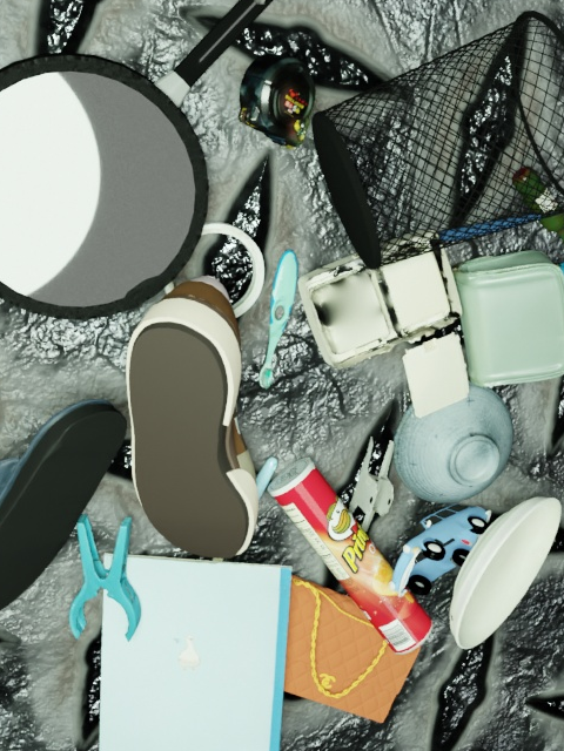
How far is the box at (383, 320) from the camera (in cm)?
103.9
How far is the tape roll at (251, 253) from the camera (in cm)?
98.2
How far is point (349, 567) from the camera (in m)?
1.039
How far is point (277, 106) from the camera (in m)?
0.917
